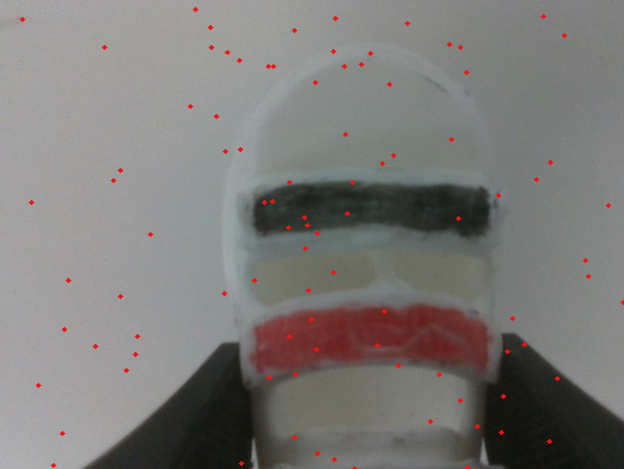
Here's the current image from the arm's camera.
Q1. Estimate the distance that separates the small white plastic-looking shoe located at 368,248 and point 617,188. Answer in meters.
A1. It comes to 0.129 m.

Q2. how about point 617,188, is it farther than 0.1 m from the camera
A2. Yes

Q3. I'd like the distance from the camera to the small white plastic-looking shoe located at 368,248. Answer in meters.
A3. The depth is 0.092 m.

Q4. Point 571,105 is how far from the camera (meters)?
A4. It's about 0.179 m away.

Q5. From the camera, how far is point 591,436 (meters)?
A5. 0.077 m.

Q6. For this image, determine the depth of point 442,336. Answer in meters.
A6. Estimated at 0.091 m.

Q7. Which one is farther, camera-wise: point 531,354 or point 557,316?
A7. Point 557,316, it's more distant.

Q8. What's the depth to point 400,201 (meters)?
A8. Roughly 0.091 m.

